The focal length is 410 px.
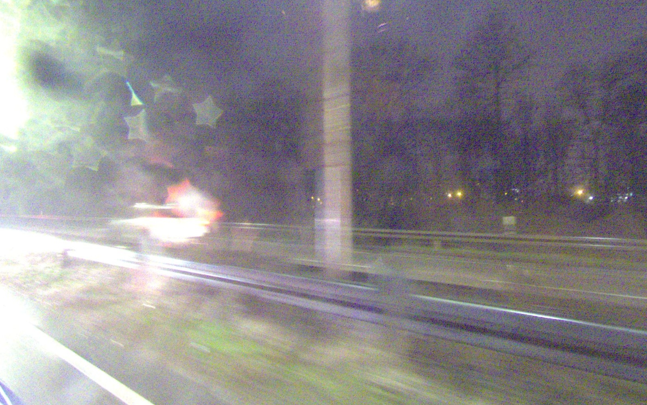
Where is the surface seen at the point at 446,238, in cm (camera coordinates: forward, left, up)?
(1364, -413, -118)

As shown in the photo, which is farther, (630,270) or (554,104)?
(554,104)

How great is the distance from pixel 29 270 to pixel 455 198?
1639cm

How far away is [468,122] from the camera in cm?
3505

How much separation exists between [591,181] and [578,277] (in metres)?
35.4

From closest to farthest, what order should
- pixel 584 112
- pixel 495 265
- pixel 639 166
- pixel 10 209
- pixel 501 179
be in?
pixel 495 265 → pixel 639 166 → pixel 501 179 → pixel 584 112 → pixel 10 209

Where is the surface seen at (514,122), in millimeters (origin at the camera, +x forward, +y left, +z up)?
(44411, -21017, 8531)

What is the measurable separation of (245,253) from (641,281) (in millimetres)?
11458

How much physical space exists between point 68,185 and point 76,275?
56018 millimetres

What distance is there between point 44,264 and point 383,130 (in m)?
33.1

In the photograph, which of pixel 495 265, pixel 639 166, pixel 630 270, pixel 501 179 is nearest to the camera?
pixel 630 270

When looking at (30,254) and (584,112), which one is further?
(584,112)

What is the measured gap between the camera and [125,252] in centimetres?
752

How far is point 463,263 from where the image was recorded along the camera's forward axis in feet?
39.5

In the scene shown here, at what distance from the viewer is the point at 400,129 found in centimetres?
3699

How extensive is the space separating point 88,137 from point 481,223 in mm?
77341

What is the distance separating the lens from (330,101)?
4.13 meters

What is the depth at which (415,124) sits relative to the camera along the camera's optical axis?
35.7 m

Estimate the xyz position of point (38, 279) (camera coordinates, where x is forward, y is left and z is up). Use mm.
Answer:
(8081, 5618, -1467)

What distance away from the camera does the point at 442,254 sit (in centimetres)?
1320

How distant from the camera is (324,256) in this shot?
13288mm

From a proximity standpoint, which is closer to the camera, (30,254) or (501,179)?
(30,254)

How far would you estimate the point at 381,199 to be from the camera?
22357mm
